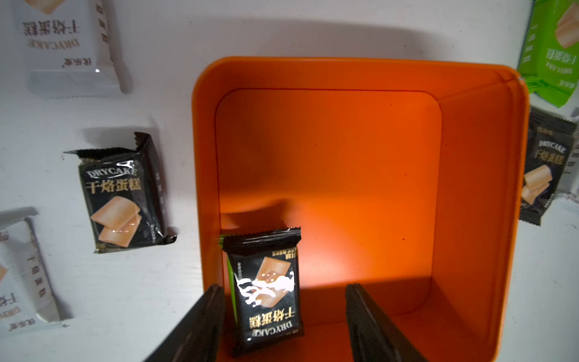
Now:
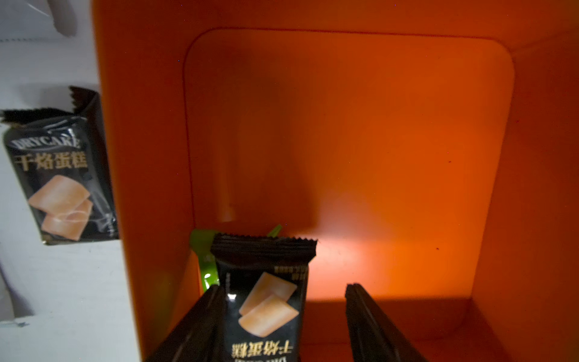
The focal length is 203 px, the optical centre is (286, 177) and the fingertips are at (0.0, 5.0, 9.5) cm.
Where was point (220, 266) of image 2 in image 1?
[233, 258]
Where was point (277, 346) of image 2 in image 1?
[283, 313]
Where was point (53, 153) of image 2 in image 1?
[115, 180]
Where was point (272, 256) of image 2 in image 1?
[269, 243]
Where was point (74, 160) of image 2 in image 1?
[130, 184]
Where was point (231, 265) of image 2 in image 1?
[240, 256]
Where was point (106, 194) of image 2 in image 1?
[151, 210]
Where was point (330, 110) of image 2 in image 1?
[319, 142]
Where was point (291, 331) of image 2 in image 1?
[292, 299]
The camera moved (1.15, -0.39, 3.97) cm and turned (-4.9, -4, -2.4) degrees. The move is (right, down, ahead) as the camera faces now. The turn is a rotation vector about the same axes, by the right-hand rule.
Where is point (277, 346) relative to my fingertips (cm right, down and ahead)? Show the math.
Match in image 1: (283, 313)
Lens distortion: small
With the camera's turn undone = (283, 313) rotated by (4.9, 4, 2.4) degrees = (292, 289)
Disparity in y = 289 − 346 = -57 px
Pixels from centre = 289 − 177 = 112 px
Depth = (focal length × move down − pixels from centre × move ahead) ÷ disparity = (203 × (-0.39) − 112 × 3.97) ÷ (-57) = (-79.17 − 444.64) ÷ (-57) = -523.81 ÷ (-57) = 9.2 cm
Right of the camera ≈ -0.4 cm
Down from the camera ≈ 7.2 cm
From the fingertips = (right, down, depth) − fingertips = (-0.4, 7.2, 9.2) − (0.0, 5.0, 9.5) = (-0.4, 2.2, -0.3) cm
Between the fingers? maybe
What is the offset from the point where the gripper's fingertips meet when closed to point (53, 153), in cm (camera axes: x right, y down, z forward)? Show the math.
Match in image 1: (115, 180)
Lens distortion: small
With the camera's turn undone = (115, 180) rotated by (4.9, 4, 2.4) degrees = (138, 156)
Disparity in x = 138 − 53 = 85 px
Pixels from centre = 138 − 286 = -148 px
Depth = (focal length × move right − pixels from centre × move ahead) ÷ disparity = (203 × 1.15 − (-148) × 3.97) ÷ 85 = (233.45 − (-587.56)) ÷ 85 = 821.01 ÷ 85 = 9.7 cm
Right of the camera = (x − centre x) × depth ÷ focal length = (53 − 286) × 9.7 ÷ 203 = -11.1 cm
Down from the camera = (y − centre y) × depth ÷ focal length = (153 − 177) × 9.7 ÷ 203 = -1.1 cm
From the fingertips = (right, down, depth) − fingertips = (-11.1, -1.1, 9.7) − (0.0, 5.0, 9.5) = (-11.1, -6.1, 0.2) cm
Between the fingers? no
